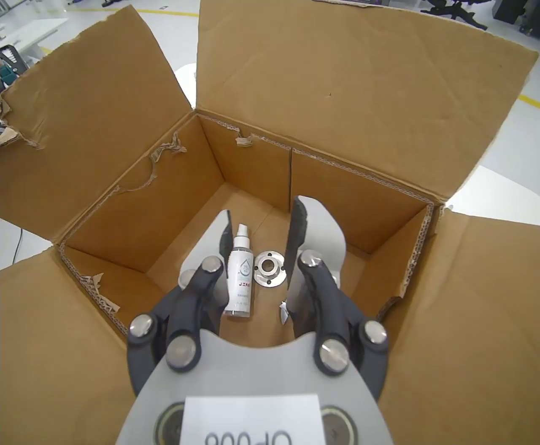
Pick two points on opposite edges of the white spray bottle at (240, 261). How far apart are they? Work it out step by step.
Physical size ~ 13.5 cm
Opposite edges: (236, 316), (243, 224)
Apparent size = sqrt((243 - 236)**2 + (316 - 224)**2) = 92 px
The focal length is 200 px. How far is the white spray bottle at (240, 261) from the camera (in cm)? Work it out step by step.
Distance from the camera = focal length * physical size / apparent size = 200 * 13.5 / 92 = 29.3 cm
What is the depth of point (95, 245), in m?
0.235
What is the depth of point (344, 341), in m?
0.060
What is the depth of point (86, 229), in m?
0.219
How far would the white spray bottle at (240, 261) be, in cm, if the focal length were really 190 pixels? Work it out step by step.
Distance from the camera = focal length * physical size / apparent size = 190 * 13.5 / 92 = 27.9 cm
